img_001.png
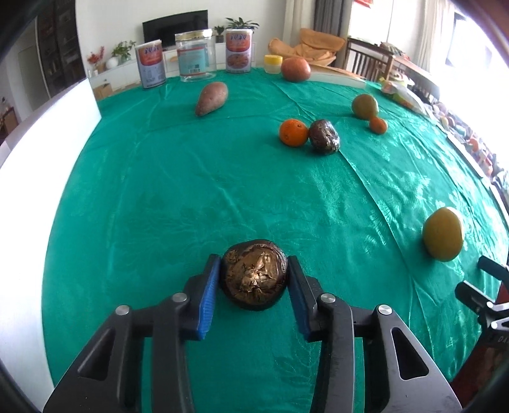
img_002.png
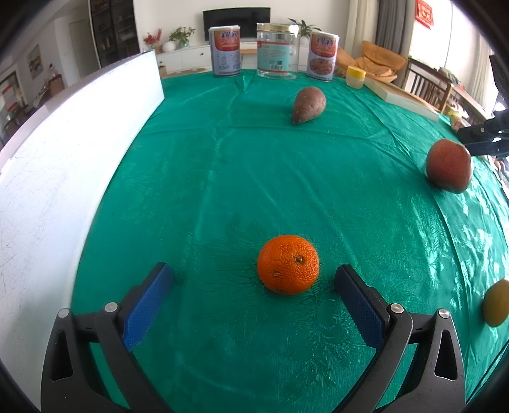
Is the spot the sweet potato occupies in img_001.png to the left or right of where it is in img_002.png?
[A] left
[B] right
A
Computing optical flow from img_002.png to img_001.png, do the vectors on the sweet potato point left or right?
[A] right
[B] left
B
